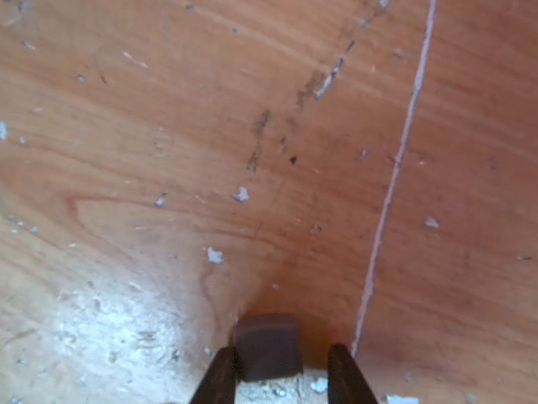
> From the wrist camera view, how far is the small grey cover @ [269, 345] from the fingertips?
0.8cm.
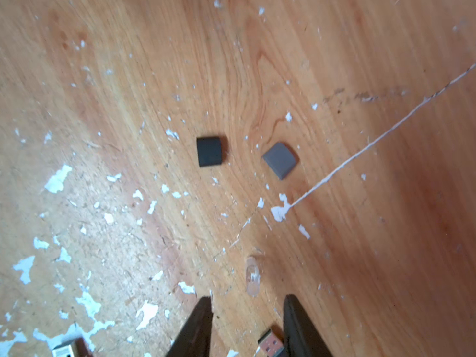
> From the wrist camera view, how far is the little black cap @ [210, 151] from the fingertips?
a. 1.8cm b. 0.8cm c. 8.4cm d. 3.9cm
c.
